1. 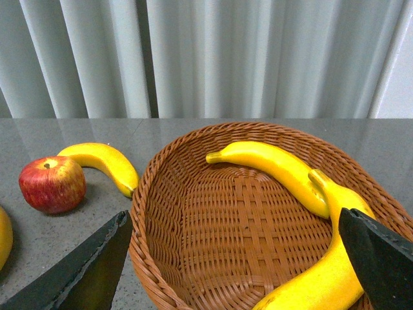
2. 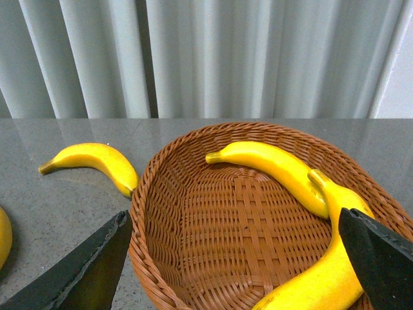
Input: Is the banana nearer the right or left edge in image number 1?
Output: Left
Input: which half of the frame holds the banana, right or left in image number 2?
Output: Left
